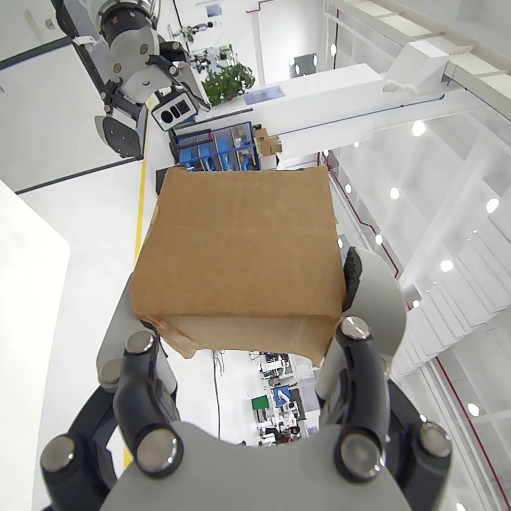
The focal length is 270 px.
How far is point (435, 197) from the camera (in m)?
4.84
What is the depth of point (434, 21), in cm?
368.1
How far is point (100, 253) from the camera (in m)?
2.15
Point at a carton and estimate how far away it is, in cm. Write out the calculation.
Position in the image: (236, 246)
Edge pixels: (136, 265), (342, 265)
Apparent size = 342 - 136 = 206 px
Actual size: about 8.0 cm
Depth = focal length * actual size / apparent size = 270 * 8.0 / 206 = 10.5 cm
